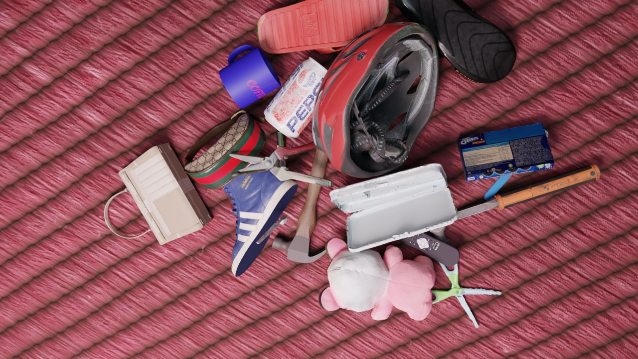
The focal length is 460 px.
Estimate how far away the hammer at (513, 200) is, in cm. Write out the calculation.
Edges: (433, 233), (597, 166)
Real span across the view ≈ 32.9 cm
Span in pixels = sqrt((597 - 433)^2 + (233 - 166)^2) = 177 px
Distance from the camera = focal length * real span / span in pixels = 460 * 32.9 / 177 = 85.5 cm
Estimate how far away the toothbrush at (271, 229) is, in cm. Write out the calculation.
Edges: (258, 244), (286, 215)
Real span across the view ≈ 7.0 cm
Span in pixels = sqrt((286 - 258)^2 + (244 - 215)^2) = 40 px
Distance from the camera = focal length * real span / span in pixels = 460 * 7.0 / 40 = 80.5 cm
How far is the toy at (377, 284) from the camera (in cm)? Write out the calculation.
Edges: (326, 271), (433, 285)
Real span across the view ≈ 20.1 cm
Span in pixels = sqrt((433 - 326)^2 + (285 - 271)^2) = 108 px
Distance from the camera = focal length * real span / span in pixels = 460 * 20.1 / 108 = 85.6 cm
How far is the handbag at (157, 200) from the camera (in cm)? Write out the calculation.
Edges: (146, 150), (194, 232)
Real span across the view ≈ 18.7 cm
Span in pixels = sqrt((194 - 146)^2 + (232 - 150)^2) = 95 px
Distance from the camera = focal length * real span / span in pixels = 460 * 18.7 / 95 = 90.5 cm
